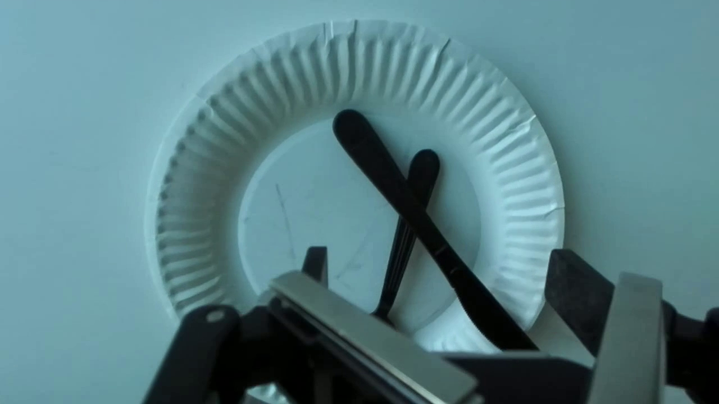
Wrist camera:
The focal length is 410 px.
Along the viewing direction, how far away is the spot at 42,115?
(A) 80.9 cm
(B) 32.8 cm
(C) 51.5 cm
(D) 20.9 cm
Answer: D
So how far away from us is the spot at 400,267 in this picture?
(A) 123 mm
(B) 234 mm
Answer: B
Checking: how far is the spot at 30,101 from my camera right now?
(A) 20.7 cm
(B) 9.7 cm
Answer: A
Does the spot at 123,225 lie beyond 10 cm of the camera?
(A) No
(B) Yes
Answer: B
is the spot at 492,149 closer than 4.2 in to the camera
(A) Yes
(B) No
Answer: B
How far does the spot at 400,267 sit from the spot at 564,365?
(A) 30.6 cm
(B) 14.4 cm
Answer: B
